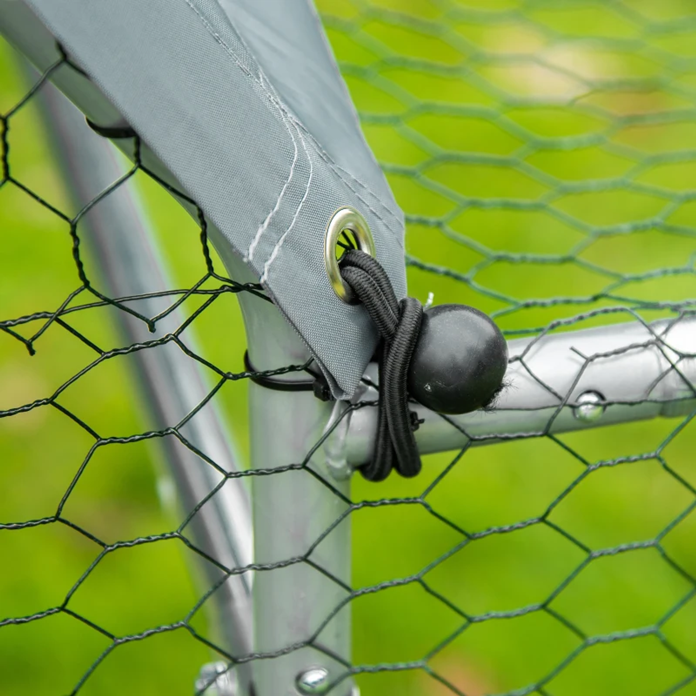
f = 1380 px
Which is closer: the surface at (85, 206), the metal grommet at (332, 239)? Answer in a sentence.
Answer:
Of the two, the surface at (85, 206) and the metal grommet at (332, 239), the one nearest the camera is the metal grommet at (332, 239).
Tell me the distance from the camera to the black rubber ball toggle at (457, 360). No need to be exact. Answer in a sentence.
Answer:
The black rubber ball toggle at (457, 360) appears at a camera distance of 344 mm.
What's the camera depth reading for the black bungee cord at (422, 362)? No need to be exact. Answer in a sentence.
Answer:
Measured from the camera, the black bungee cord at (422, 362) is 346 mm away.
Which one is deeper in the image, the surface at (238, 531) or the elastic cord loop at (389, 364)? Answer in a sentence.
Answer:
Of the elastic cord loop at (389, 364) and the surface at (238, 531), the camera is farther from the surface at (238, 531).
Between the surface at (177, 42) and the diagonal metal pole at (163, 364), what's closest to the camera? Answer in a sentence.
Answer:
The nearer to the camera, of the surface at (177, 42) and the diagonal metal pole at (163, 364), is the surface at (177, 42).
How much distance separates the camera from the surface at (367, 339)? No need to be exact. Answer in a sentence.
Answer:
The distance from the camera to the surface at (367, 339) comes out to 349 mm.
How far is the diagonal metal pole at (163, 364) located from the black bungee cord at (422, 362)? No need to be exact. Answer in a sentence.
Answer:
distance from the diagonal metal pole at (163, 364) to the black bungee cord at (422, 362) is roughly 198 mm
